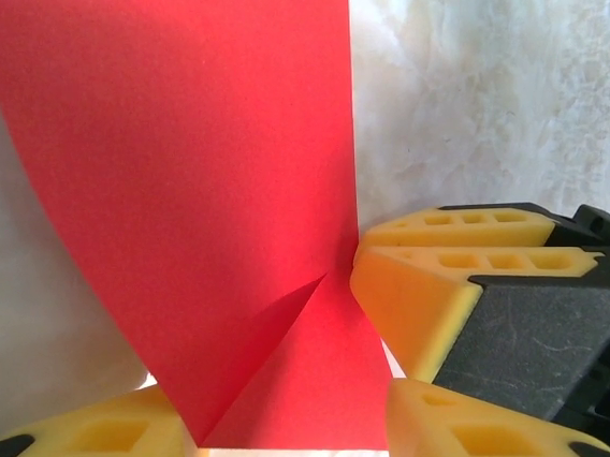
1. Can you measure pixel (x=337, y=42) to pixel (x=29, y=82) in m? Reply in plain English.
The segment joining pixel (x=337, y=42) and pixel (x=29, y=82) has a length of 0.086 m.
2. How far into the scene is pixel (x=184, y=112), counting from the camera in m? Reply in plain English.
The depth at pixel (x=184, y=112) is 0.089 m.
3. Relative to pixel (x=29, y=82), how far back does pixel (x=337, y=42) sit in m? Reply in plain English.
With pixel (x=29, y=82) set to zero depth, pixel (x=337, y=42) sits at 0.058 m.
